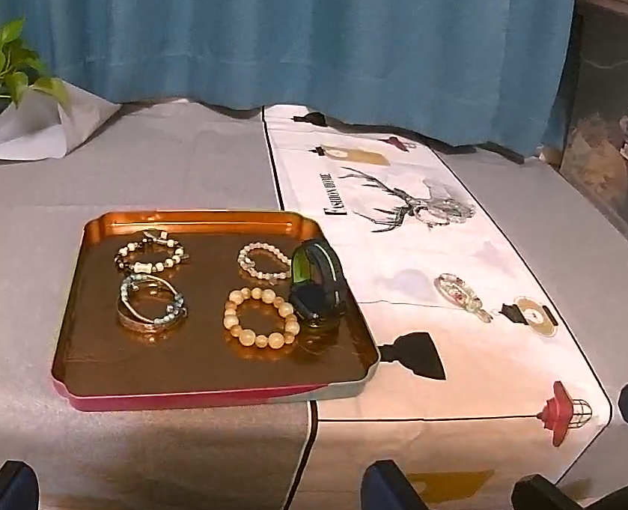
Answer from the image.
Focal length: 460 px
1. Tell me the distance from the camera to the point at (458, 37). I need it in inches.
The point at (458, 37) sits about 29.3 inches away.
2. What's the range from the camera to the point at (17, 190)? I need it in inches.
20.8 inches from the camera.
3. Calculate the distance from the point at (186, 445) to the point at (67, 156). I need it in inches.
Around 20.8 inches, point to point.
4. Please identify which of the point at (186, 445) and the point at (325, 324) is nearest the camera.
The closer one is the point at (186, 445).
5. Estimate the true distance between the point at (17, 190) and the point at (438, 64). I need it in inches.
About 28.6 inches apart.
